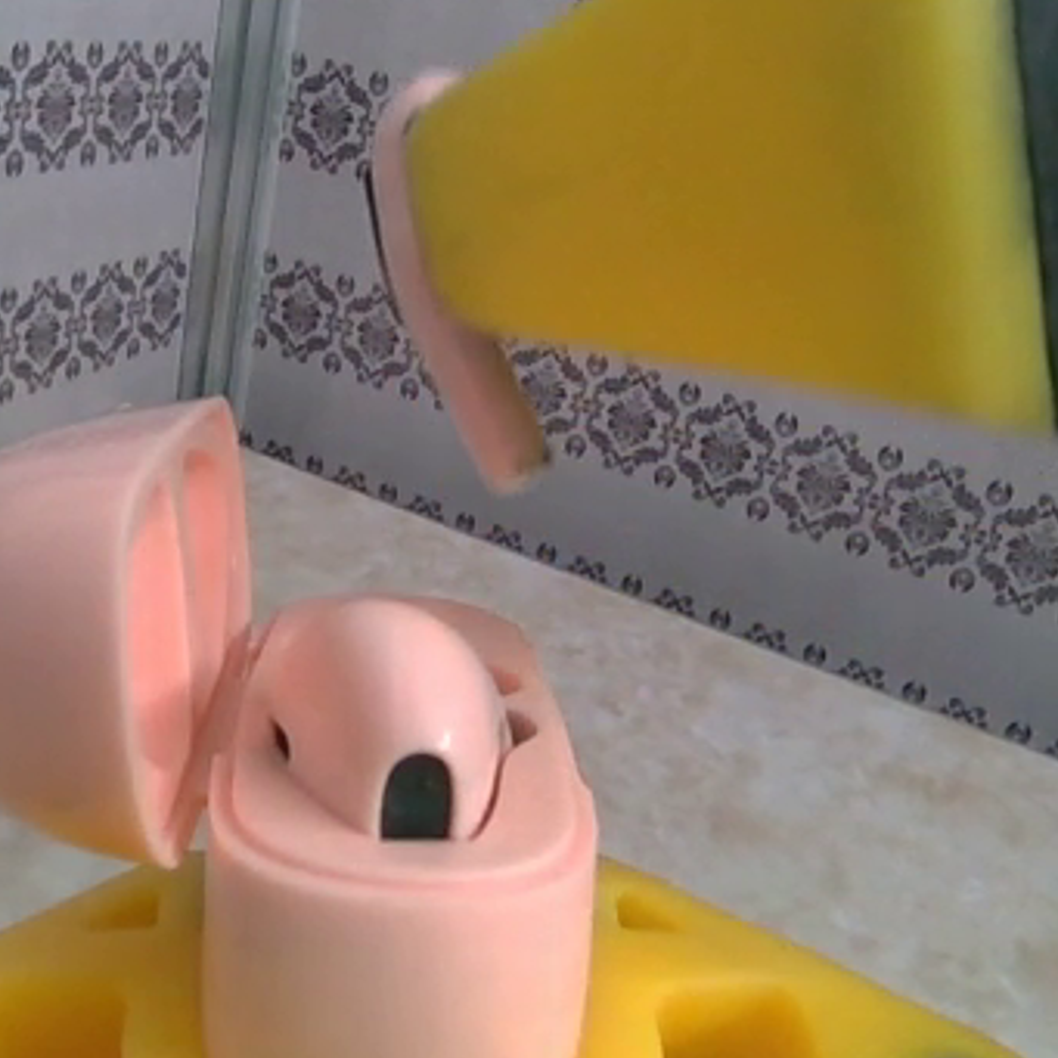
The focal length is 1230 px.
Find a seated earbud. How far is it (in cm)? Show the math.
Location: (376, 699)
Endpoints: (351, 827), (403, 604)
Span in the image = √((403 − 351)² + (827 − 604)²) = 229 px
Real span ≈ 1.2 cm
Distance = focal length × real span / span in the image = 1230 × 1.2 / 229 = 6.4 cm
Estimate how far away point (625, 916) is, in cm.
8.0
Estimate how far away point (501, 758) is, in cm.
6.7
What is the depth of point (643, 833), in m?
0.51
